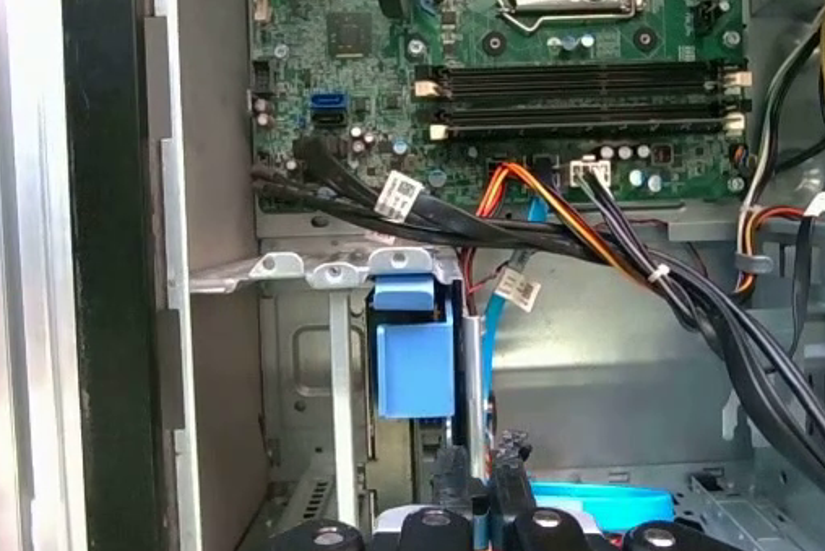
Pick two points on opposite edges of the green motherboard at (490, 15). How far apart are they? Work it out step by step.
True size ≈ 24.5 cm
Endpoints: (250, 15), (744, 15)
Size in pixels = 744 - 250 = 494 px
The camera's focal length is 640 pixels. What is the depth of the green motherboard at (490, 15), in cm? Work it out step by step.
Distance = focal length · true size / size in pixels = 640 · 24.5 / 494 = 31.7 cm
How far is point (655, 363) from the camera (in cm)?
34.1
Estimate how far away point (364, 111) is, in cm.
31.6
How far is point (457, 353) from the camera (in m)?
0.186
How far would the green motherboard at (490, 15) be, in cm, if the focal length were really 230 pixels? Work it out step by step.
Distance = focal length · true size / size in pixels = 230 · 24.5 / 494 = 11.4 cm
